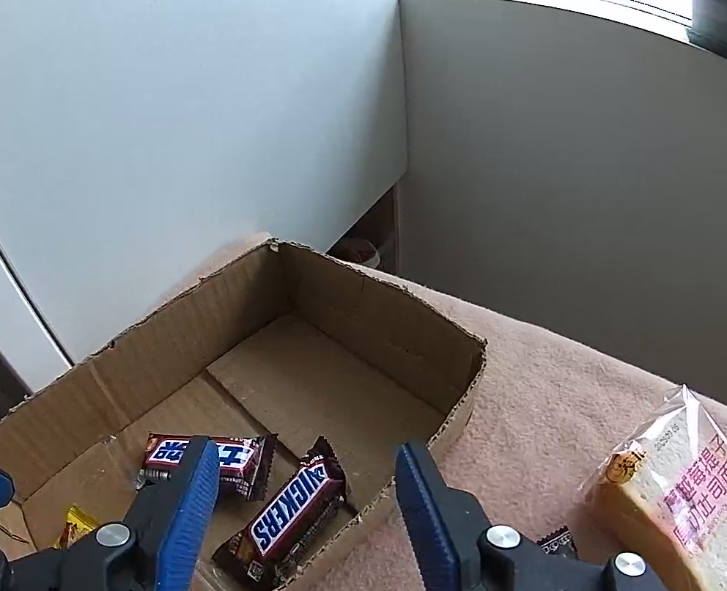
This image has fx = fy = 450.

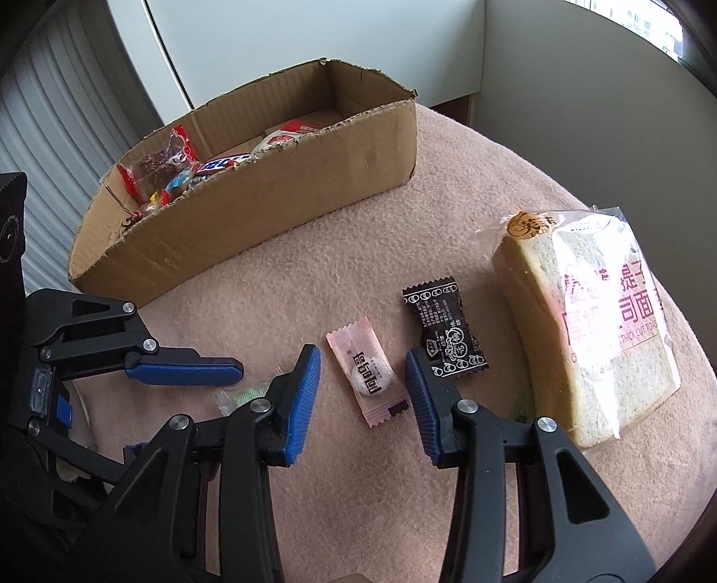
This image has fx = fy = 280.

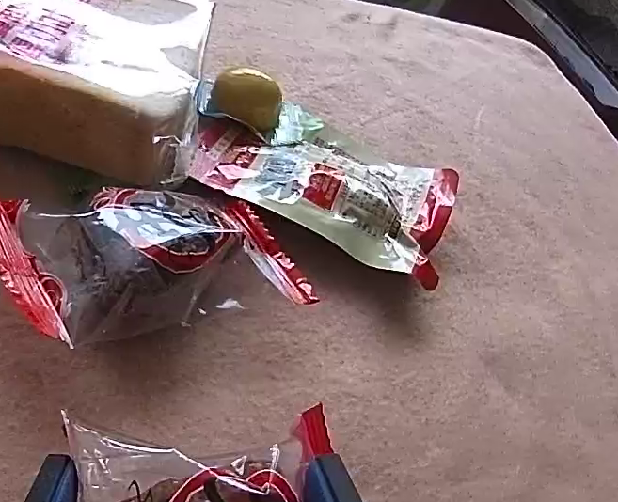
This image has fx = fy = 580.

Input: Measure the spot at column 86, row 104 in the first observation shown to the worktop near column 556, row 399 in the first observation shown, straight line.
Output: The distance is about 36.7 cm.
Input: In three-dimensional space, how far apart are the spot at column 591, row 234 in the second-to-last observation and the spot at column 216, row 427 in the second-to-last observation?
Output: It's about 17.0 cm.
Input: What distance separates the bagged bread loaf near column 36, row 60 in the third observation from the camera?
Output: The bagged bread loaf near column 36, row 60 in the third observation sits about 15.0 cm away.
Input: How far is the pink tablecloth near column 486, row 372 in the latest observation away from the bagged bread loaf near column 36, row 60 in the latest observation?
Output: roughly 18.1 cm
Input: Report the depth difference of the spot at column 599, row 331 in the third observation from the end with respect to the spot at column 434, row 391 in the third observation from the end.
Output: 49.6 cm farther.
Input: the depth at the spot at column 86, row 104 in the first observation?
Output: Looks like 24.8 cm.
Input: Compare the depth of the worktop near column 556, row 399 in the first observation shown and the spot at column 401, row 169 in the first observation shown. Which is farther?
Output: The spot at column 401, row 169 in the first observation shown, by depth.
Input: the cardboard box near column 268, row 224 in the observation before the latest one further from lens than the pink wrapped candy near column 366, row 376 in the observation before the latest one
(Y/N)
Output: Y.
